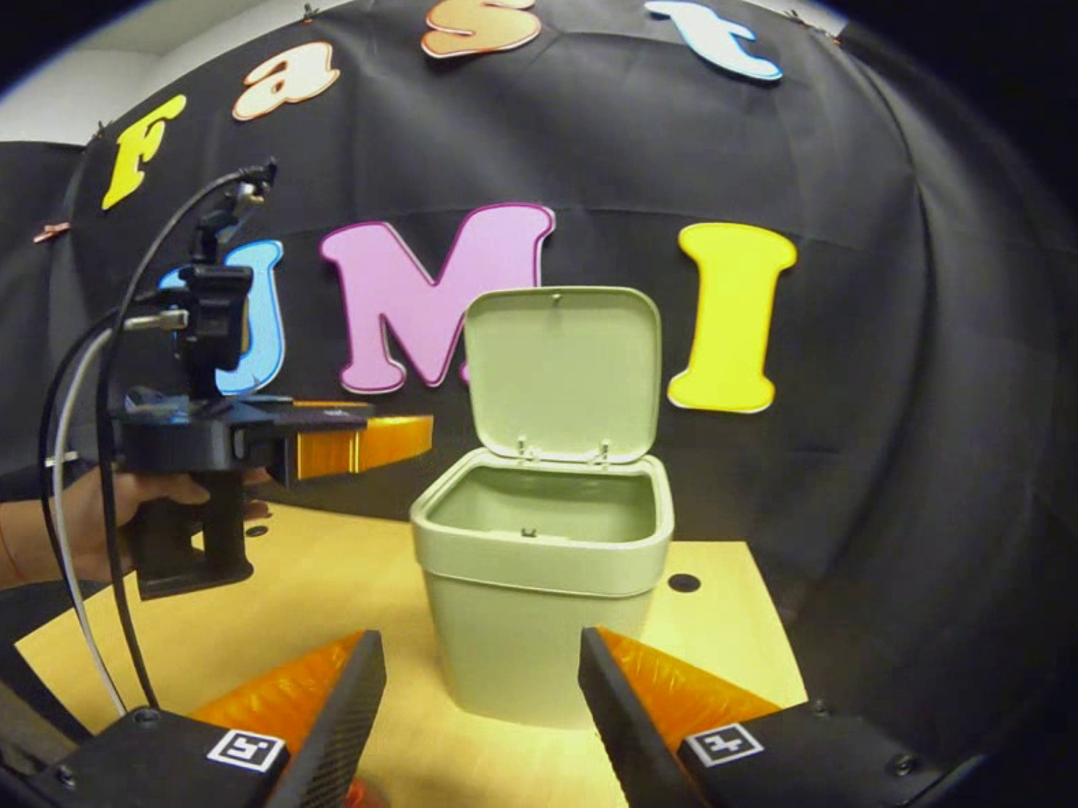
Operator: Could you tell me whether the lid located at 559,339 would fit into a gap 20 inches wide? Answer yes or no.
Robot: Yes
